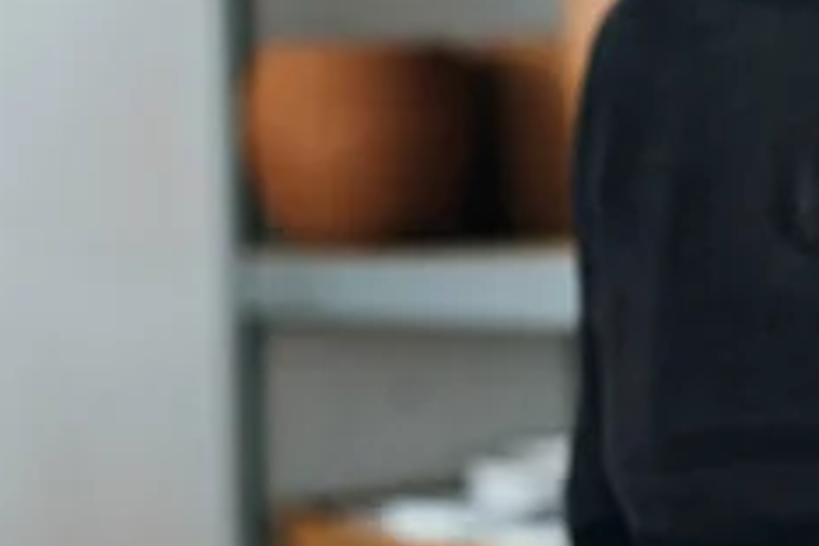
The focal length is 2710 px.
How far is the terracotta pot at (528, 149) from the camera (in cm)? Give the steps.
Opposite edges: (521, 39), (546, 237)
True size: about 15.1 cm
Apparent size = sqrt((546 - 521)^2 + (237 - 39)^2) = 200 px
Depth = focal length * true size / apparent size = 2710 * 15.1 / 200 = 204.6 cm
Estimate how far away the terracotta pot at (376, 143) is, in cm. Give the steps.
Opposite edges: (247, 140), (478, 140)
True size: about 17.2 cm
Apparent size = 478 - 247 = 231 px
Depth = focal length * true size / apparent size = 2710 * 17.2 / 231 = 201.8 cm
